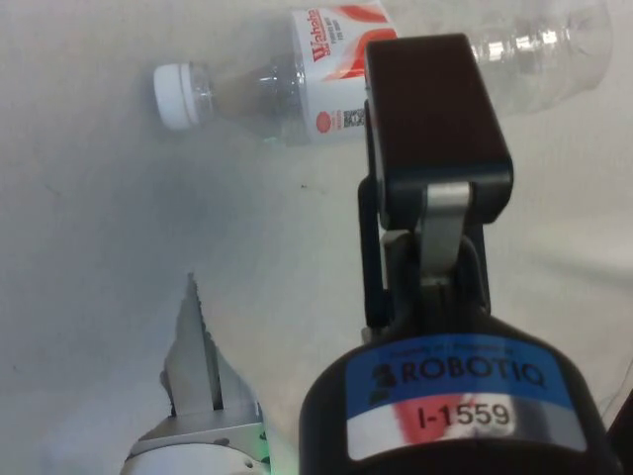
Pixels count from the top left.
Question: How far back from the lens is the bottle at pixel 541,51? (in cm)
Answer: 29.0 cm

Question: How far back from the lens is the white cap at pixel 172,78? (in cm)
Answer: 29.7 cm

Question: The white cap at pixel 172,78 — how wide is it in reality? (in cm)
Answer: 1.8 cm

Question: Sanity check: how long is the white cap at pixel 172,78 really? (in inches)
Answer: 1.3 in

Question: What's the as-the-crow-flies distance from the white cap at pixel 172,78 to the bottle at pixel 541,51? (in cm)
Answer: 17.9 cm

